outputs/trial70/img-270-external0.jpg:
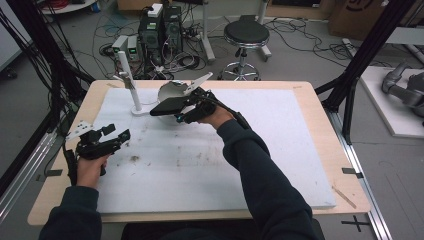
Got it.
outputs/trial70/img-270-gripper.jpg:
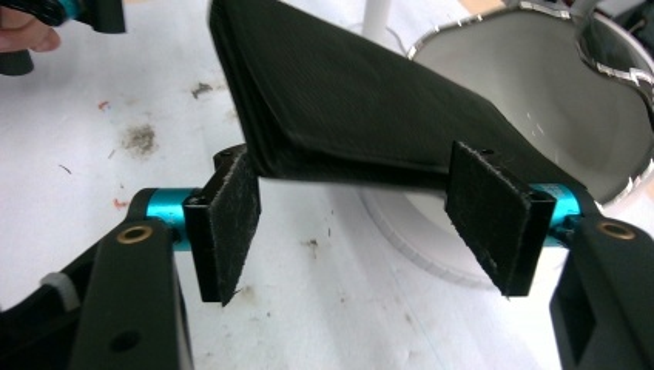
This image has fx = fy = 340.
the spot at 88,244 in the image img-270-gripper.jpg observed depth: 21.8 cm
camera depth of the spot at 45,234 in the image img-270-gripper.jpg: 22.0 cm
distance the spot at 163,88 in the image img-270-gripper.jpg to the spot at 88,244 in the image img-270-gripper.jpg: 13.9 cm
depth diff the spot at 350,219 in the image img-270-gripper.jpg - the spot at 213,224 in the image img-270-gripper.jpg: 15.8 cm
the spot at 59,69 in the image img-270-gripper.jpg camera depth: 29.1 cm
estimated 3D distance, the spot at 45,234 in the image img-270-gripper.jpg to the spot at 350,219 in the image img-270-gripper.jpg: 20.3 cm
